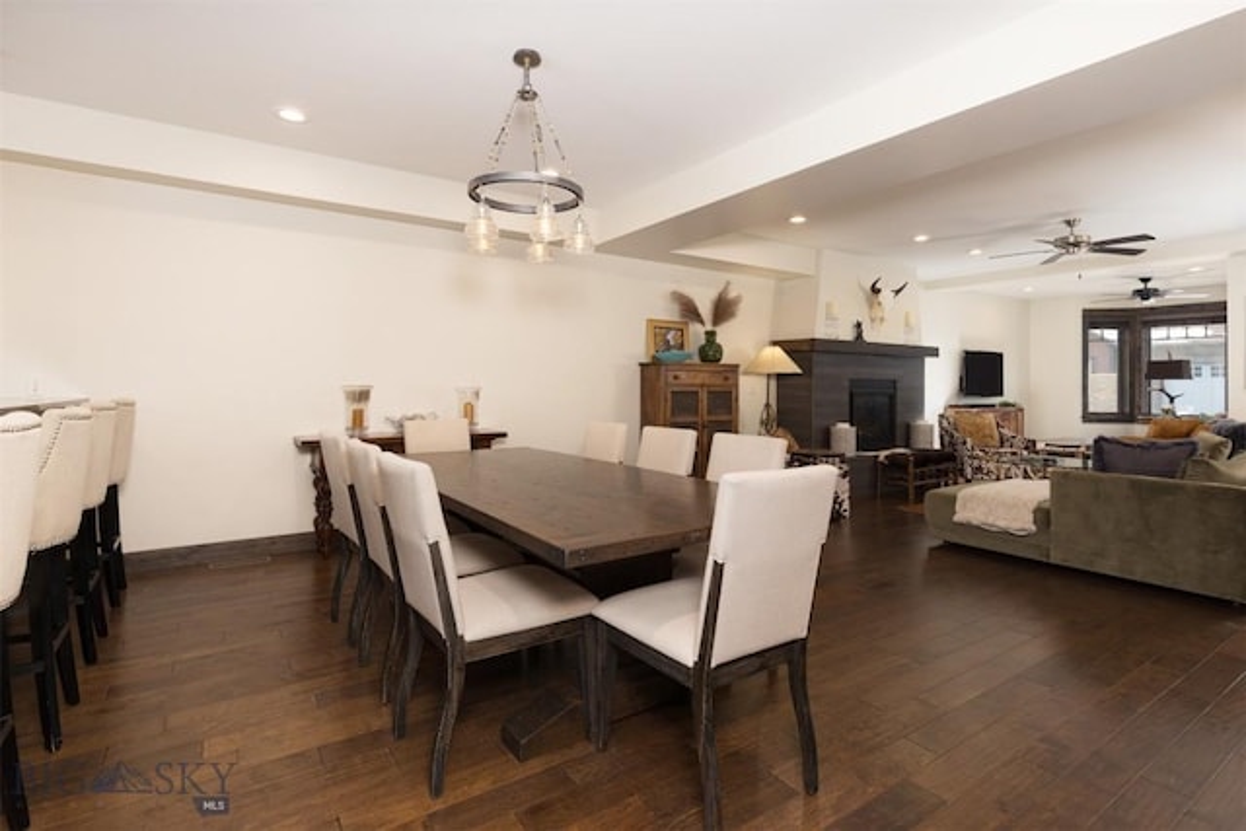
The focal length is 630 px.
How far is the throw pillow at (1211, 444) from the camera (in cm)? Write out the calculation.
Opposite edges: (1192, 440), (1229, 440)
True size: about 23.6 cm
Apparent size = 1229 - 1192 = 37 px
Distance = focal length * true size / apparent size = 630 * 23.6 / 37 = 401.8 cm
